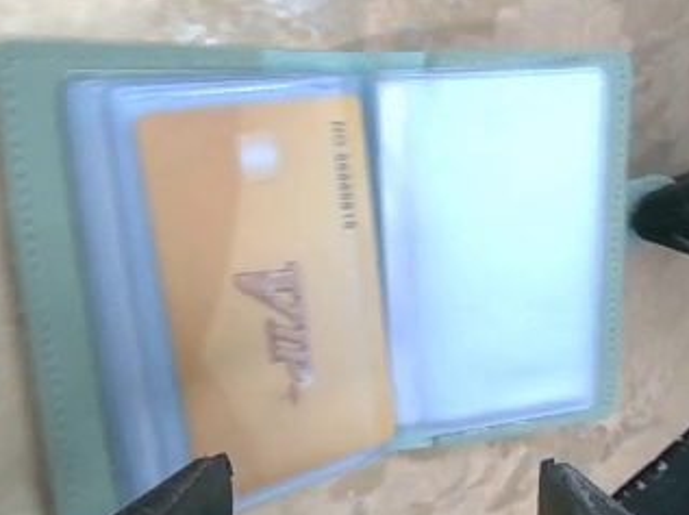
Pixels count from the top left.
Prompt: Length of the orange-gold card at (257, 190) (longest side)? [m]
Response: Taking its longest dimension, the orange-gold card at (257, 190) measures about 0.084 m.

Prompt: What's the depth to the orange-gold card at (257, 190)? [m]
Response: The z-distance from the camera to the orange-gold card at (257, 190) is 0.183 m.

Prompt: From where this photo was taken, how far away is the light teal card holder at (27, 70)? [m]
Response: Measured from the camera, the light teal card holder at (27, 70) is 0.160 m away.

